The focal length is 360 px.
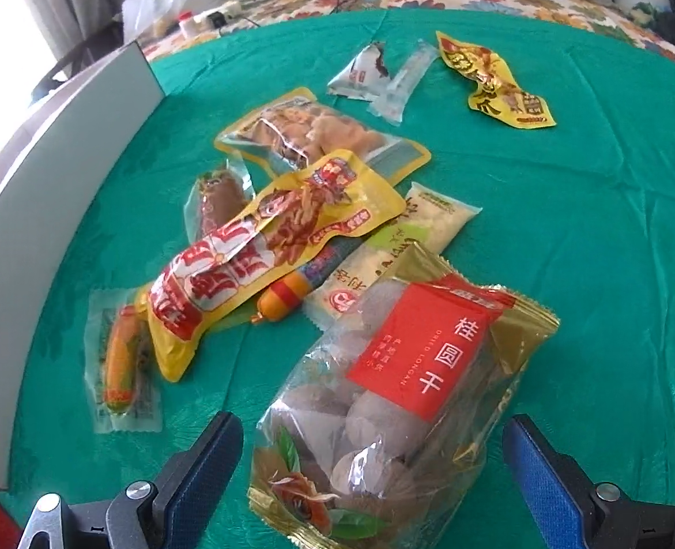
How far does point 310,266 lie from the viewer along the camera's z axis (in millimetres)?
177

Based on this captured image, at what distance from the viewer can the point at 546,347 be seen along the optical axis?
0.145 meters

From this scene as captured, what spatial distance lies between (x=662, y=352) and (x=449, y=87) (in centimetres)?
26.4

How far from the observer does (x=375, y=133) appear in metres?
0.223

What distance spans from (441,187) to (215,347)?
0.162m

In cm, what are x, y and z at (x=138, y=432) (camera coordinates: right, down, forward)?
(-11.6, 8.5, 16.5)

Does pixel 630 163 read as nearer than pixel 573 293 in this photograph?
No

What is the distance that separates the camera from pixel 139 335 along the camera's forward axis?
0.186 meters

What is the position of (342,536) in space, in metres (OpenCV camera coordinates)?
(0.000, 0.079, 0.087)

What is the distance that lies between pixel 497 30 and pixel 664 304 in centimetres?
39.4

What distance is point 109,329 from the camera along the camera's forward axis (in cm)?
18.8

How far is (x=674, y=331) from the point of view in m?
0.128

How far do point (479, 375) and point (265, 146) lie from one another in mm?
215

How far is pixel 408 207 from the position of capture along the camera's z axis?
0.184m

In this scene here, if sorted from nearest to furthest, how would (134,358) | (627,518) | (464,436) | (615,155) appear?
(627,518) < (464,436) < (134,358) < (615,155)

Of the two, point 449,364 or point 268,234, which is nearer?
point 449,364

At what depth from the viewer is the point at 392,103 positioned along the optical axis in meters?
0.247

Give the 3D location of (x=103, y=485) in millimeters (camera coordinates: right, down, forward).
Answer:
(-146, 119, 151)

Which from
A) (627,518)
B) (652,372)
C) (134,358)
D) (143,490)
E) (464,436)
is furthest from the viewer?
(134,358)

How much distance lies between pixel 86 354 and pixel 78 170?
0.221 m

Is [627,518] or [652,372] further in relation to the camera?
[652,372]

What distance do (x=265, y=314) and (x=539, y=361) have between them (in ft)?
0.443

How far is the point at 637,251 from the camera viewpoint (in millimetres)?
159
